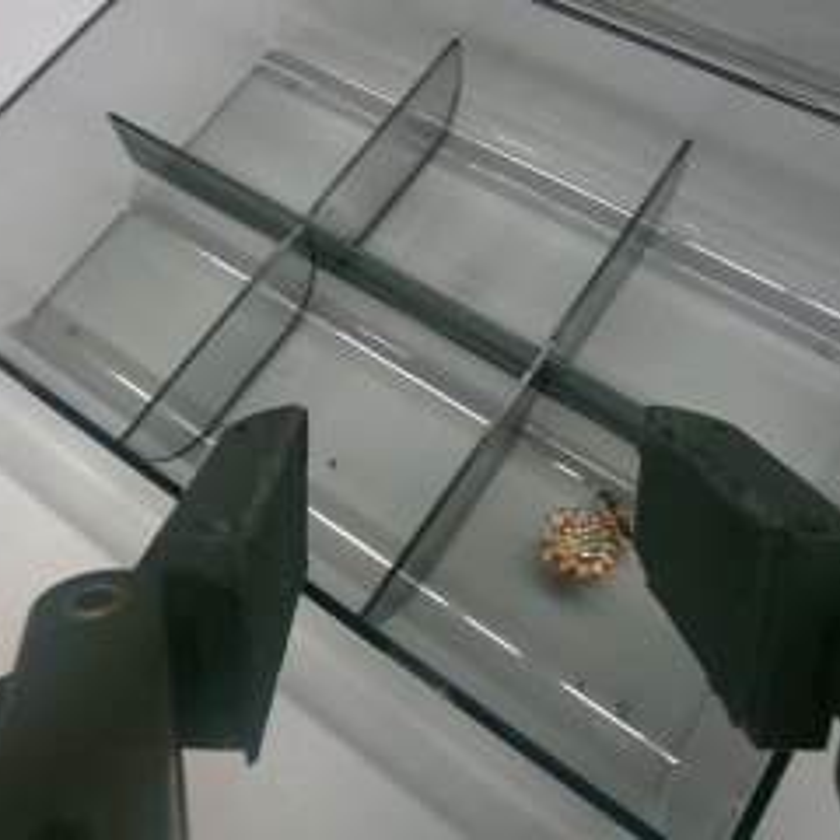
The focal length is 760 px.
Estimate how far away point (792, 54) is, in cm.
18.9
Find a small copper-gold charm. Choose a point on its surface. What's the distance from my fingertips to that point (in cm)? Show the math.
Where the fingertips would meet: pixel (464, 478), depth ≈ 11.2 cm
Small copper-gold charm: pixel (582, 537), depth ≈ 14.8 cm
Ahead = object depth − fingertip depth = 14.8 − 11.2 = 3.6 cm
Right of the fingertips ≈ 2.6 cm
Down from the fingertips ≈ 1.4 cm
Distance = √(ahead² + right² + down²) = √(3.6² + 2.6² + 1.4²) = 4.7 cm
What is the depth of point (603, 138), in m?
0.188
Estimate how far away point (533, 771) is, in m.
0.142
